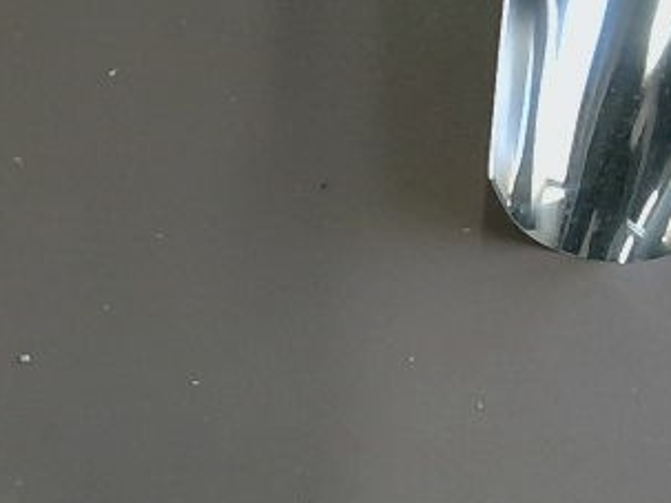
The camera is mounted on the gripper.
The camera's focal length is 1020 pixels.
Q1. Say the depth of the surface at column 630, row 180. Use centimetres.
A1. 30 cm.

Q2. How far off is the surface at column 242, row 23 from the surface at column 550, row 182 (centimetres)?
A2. 11 cm.

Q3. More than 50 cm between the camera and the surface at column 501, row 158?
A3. No.

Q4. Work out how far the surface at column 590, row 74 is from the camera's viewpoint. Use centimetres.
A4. 30 cm.

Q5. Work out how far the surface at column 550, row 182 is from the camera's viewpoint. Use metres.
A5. 0.31 m.

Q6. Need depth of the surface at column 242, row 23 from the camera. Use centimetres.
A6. 34 cm.

